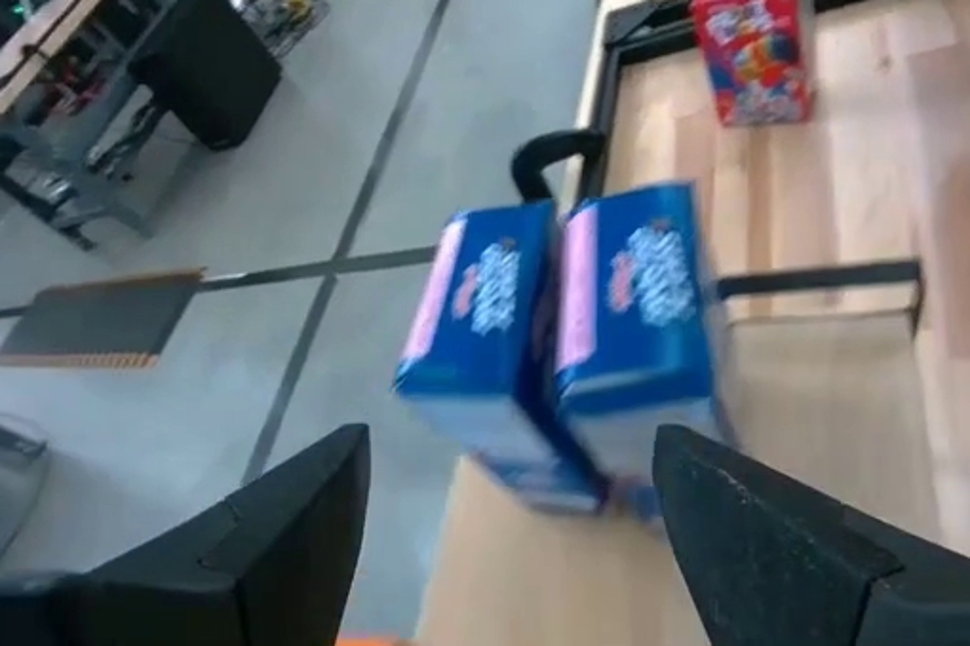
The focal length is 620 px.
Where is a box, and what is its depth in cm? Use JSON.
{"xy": [474, 373], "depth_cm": 18.0}
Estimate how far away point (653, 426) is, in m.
0.161
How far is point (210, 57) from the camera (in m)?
3.126
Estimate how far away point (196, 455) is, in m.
2.085
